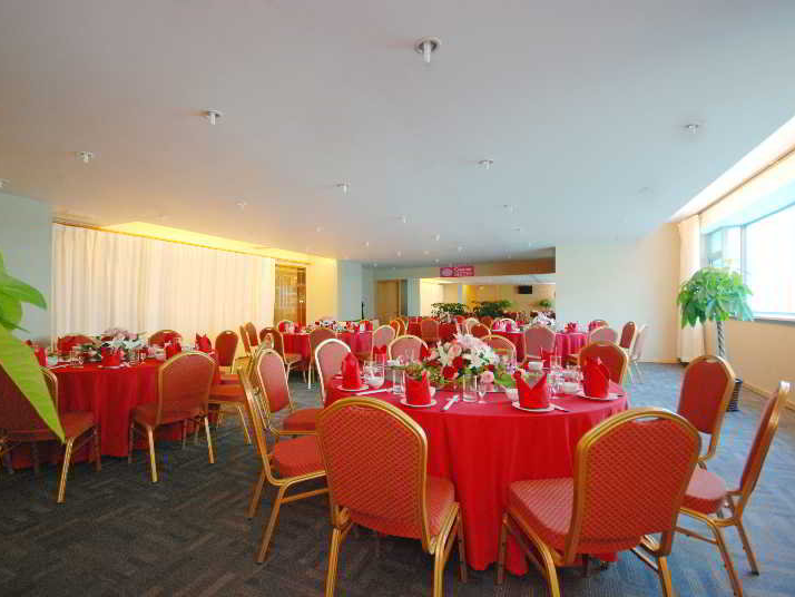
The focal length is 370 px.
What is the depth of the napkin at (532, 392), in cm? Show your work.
Endpoints: (543, 371), (543, 409)
Physical size ≈ 19.2 cm
Apparent size = 409 - 371 = 38 px
Depth = focal length · physical size / apparent size = 370 · 19.2 / 38 = 186.9 cm
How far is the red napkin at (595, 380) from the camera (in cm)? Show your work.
Endpoints: (596, 357), (597, 398)
Physical size ≈ 24.2 cm
Apparent size = √((597 - 596)² + (398 - 357)²) = 41 px
Depth = focal length · physical size / apparent size = 370 · 24.2 / 41 = 218.4 cm
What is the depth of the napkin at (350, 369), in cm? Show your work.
Endpoints: (350, 352), (351, 390)
Physical size ≈ 23.3 cm
Apparent size = √((351 - 350)² + (390 - 352)²) = 38 px
Depth = focal length · physical size / apparent size = 370 · 23.3 / 38 = 226.9 cm
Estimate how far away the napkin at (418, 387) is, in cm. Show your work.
Endpoints: (421, 372), (421, 406)
Physical size ≈ 18.9 cm
Apparent size = 406 - 372 = 34 px
Depth = focal length · physical size / apparent size = 370 · 18.9 / 34 = 205.7 cm
